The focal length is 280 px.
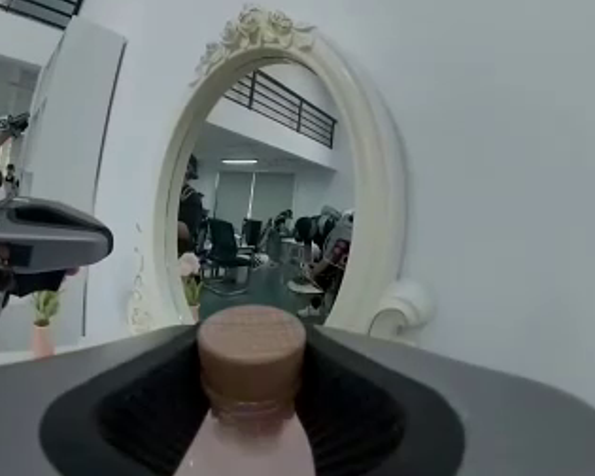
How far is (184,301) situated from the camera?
60.2 cm

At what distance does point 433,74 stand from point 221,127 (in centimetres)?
39.7

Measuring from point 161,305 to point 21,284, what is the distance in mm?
392

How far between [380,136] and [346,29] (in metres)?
0.19

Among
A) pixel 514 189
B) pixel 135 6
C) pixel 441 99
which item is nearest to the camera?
pixel 514 189

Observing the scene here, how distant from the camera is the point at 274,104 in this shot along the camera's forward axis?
45.0cm

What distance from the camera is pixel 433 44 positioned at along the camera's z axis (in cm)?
29.0

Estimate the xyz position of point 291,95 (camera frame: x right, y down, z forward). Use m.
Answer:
(-0.005, -0.228, 0.423)

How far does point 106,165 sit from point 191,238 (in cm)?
61.4

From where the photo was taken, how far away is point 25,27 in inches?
65.75

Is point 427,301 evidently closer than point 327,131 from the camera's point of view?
Yes

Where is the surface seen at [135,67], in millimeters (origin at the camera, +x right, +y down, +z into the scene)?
(-568, -599, 791)

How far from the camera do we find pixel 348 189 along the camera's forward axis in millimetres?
367

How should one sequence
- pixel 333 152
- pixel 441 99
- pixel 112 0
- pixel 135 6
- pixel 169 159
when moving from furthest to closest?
pixel 112 0 > pixel 135 6 > pixel 169 159 > pixel 333 152 > pixel 441 99

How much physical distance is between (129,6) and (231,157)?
1.21 meters

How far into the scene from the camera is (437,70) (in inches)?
11.53

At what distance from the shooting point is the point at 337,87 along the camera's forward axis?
0.33 meters

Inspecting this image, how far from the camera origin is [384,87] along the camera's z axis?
1.078 feet

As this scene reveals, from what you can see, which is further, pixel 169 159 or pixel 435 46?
pixel 169 159

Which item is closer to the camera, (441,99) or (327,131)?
(441,99)

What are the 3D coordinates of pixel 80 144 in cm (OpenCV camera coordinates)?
(-83.2, -34.1, 86.5)

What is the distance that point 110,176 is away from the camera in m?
0.85

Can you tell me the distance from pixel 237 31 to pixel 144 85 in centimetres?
49.7
